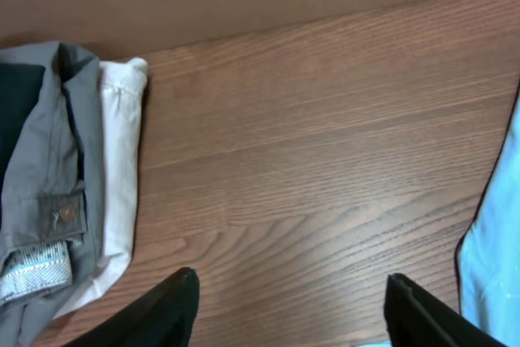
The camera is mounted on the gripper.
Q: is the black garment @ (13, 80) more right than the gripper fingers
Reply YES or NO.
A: NO.
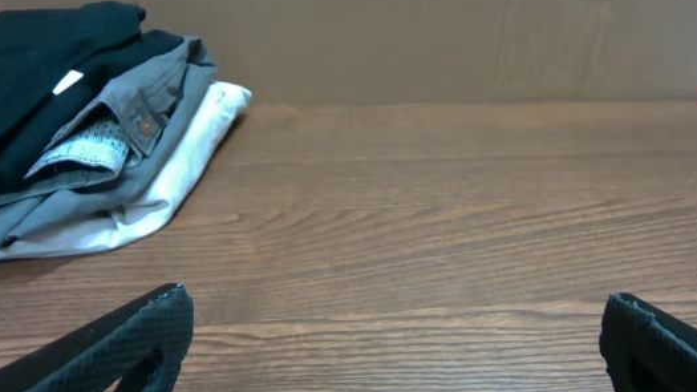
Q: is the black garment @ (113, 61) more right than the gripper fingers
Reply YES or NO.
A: NO.
